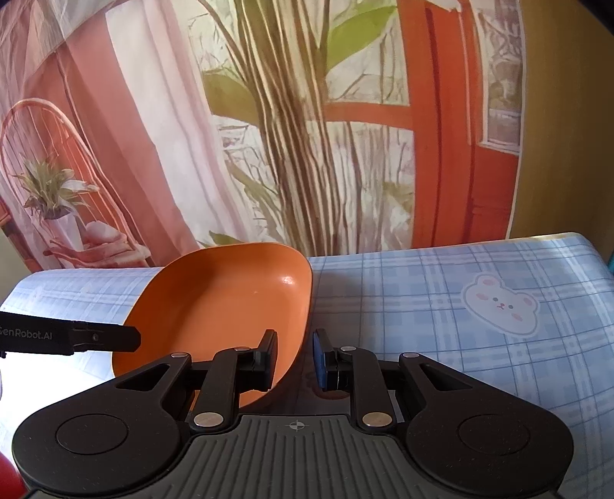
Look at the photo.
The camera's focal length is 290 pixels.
Q1. When you look at this picture and think about how far things are from the camera, which would you say is nearer, point [456, 172] or point [344, 208]?
A1. Point [456, 172].

Q2. What distance separates point [213, 230] from point [456, 172]? [cm]
A2. 29.9 cm.

Q3. Point [196, 187] and point [185, 104]: which is further from the camera?
A3. Point [196, 187].

Q4. How far into the scene is point [379, 306], counting from the camera? [cm]
A4. 20.4 cm.

Q5. Find the distance between point [488, 404] and the camera. [cm]
A5. 5.4 cm.

Q6. how far away is point [344, 208] from point [488, 404]
[cm]
A6. 26.1 cm.

